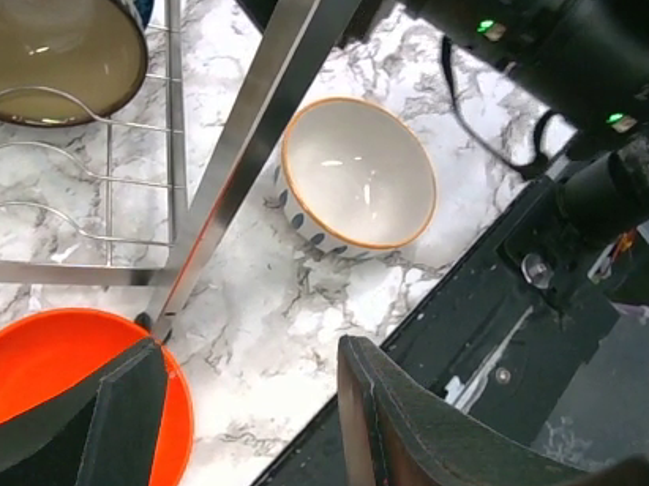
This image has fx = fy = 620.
between the spot at (x=106, y=273) and the spot at (x=171, y=35) which is further from camera

spot at (x=171, y=35)

Ranking the spot at (x=626, y=13) and the spot at (x=463, y=109) by distance from the camera, which comes out farther?

spot at (x=463, y=109)

In this image, is the spot at (x=491, y=352) over 70 centimeters away from the camera?

Nope

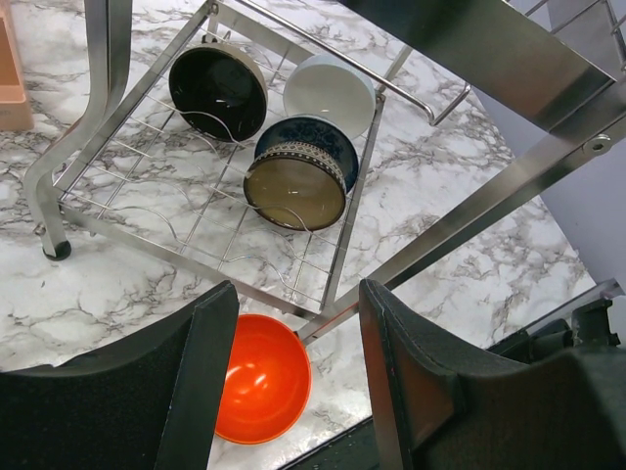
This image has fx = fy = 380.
between the spot at (x=484, y=361) and the spot at (x=82, y=19) which is further from camera

spot at (x=82, y=19)

Ranking the spot at (x=439, y=164) and the spot at (x=50, y=198) by distance from the camera, which comes out farther?

spot at (x=439, y=164)

In this image, is the spot at (x=222, y=117) over 70 centimeters away from the camera?

Nope

